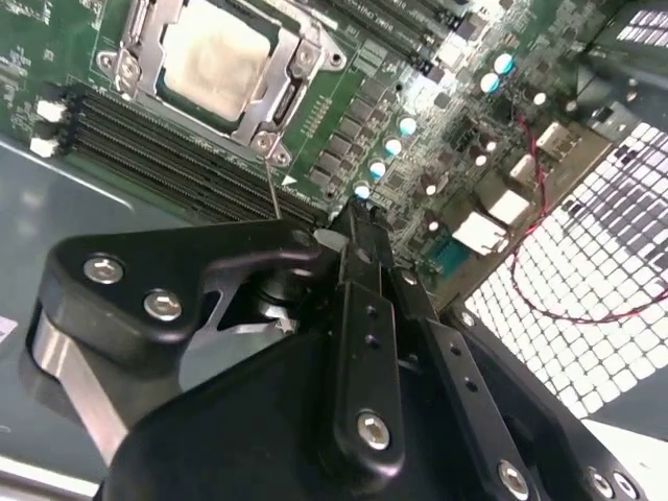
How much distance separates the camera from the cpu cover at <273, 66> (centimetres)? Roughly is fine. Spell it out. Nineteen centimetres
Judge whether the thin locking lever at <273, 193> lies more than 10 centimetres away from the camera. Yes
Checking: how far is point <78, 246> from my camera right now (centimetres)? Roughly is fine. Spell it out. Seven centimetres
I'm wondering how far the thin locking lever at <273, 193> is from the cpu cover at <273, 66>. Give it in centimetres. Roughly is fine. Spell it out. Seven centimetres
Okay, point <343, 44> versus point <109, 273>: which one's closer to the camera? Point <109, 273>
